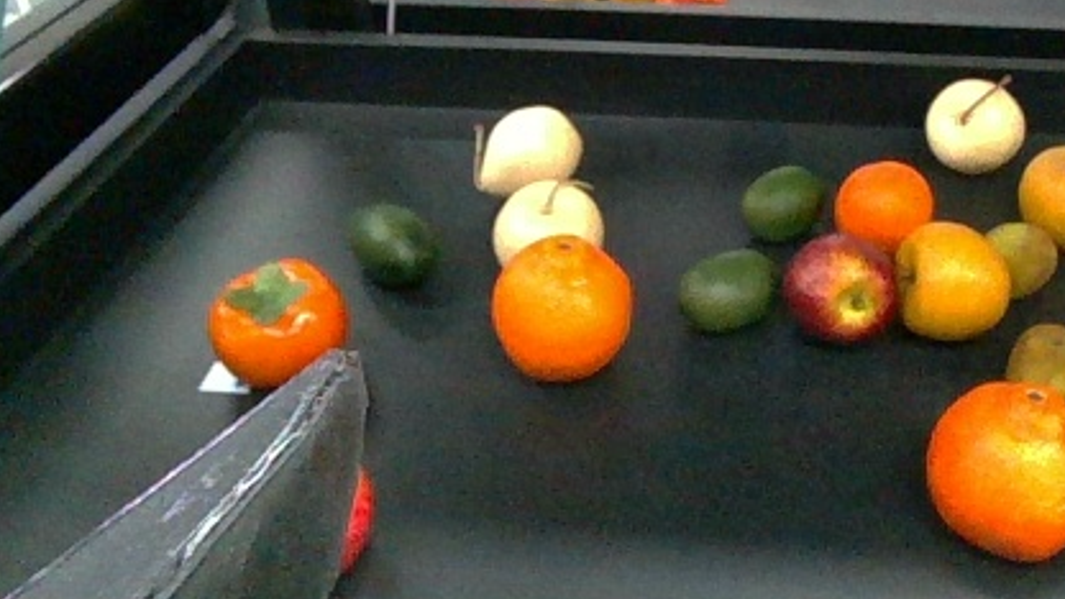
viewer distance to the tray located at (613, 561) = 60.0 centimeters
the apple located at (838, 285) real width = 8.4 centimeters
the apple located at (838, 285) camera depth = 73.6 centimeters
measured distance the tray located at (613, 561) to the apple located at (838, 285) = 25.2 centimeters
